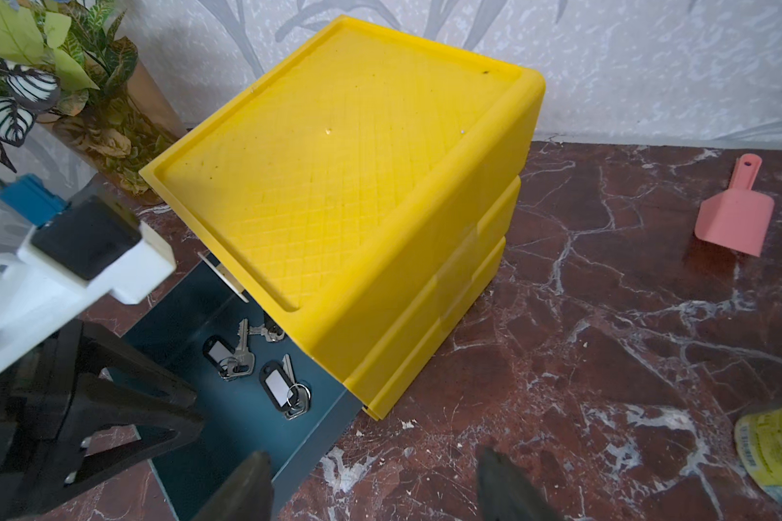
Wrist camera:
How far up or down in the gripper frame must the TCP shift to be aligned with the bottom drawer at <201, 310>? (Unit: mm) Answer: 84mm down.
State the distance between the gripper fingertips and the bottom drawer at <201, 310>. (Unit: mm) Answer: 290mm.
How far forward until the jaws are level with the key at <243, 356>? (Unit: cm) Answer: 18.4cm.
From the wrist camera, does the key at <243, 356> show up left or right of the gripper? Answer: Left.
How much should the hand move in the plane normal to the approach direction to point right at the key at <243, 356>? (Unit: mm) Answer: 125mm left, then 112mm down.
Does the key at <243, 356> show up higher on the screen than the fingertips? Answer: Yes.
